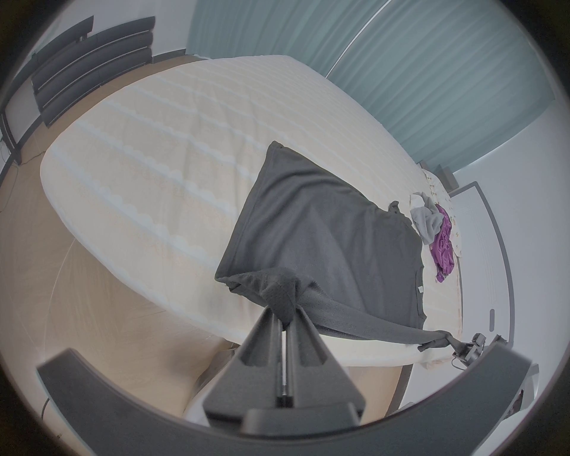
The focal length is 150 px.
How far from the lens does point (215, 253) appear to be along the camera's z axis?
0.189 metres

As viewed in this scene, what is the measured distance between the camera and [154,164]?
18.0 cm

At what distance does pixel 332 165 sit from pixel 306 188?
0.141m

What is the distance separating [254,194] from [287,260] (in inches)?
4.54

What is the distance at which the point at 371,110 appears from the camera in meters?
1.101

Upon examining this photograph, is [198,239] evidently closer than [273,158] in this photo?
Yes

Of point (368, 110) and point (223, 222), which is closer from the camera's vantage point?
point (223, 222)

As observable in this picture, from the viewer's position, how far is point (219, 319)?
16.7 centimetres

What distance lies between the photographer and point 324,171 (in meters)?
0.329

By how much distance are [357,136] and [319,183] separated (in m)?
0.442

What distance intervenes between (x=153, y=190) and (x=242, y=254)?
0.511ft

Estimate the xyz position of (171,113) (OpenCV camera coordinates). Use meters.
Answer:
(-0.225, -0.230, 0.219)

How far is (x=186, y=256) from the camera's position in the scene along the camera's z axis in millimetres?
171

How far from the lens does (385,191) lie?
18.52 inches

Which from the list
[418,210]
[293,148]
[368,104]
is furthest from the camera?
[368,104]

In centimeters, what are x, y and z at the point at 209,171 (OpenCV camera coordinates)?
(-11.7, -9.0, 21.9)

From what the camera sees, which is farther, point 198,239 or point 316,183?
point 316,183

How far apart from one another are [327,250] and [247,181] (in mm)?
179

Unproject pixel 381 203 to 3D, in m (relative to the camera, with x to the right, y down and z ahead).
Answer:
(0.298, -0.077, 0.422)

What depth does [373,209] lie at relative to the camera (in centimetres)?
36.8

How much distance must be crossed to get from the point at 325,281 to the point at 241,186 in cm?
20.3

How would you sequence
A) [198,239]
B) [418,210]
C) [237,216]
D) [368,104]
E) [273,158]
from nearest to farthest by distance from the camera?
[198,239], [237,216], [273,158], [418,210], [368,104]

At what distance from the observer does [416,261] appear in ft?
1.348
